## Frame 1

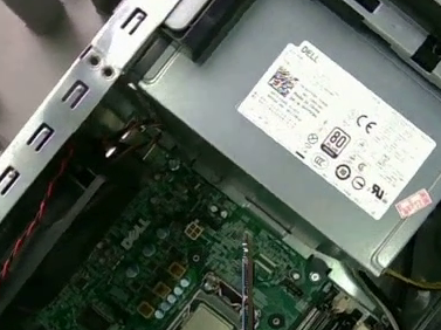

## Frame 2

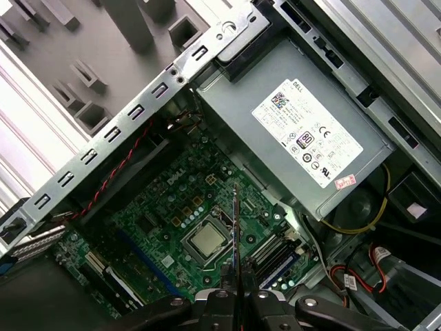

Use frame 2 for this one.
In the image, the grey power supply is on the right.
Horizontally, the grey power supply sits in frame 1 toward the right.
